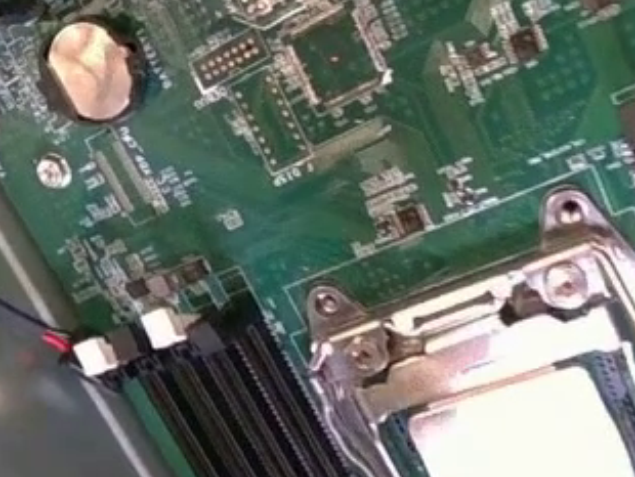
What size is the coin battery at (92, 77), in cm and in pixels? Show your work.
Physical size: about 2.1 cm
Edge pixels: (92, 17), (92, 121)
Size in the image = 121 - 17 = 104 px
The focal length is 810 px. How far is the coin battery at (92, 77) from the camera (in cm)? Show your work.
Distance = focal length * physical size / size in the image = 810 * 2.1 / 104 = 16.4 cm
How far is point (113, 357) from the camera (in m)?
0.183
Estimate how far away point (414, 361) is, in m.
0.173
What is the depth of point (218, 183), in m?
0.177
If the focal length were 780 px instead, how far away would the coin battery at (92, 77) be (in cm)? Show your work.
Distance = focal length * physical size / size in the image = 780 * 2.1 / 104 = 15.8 cm
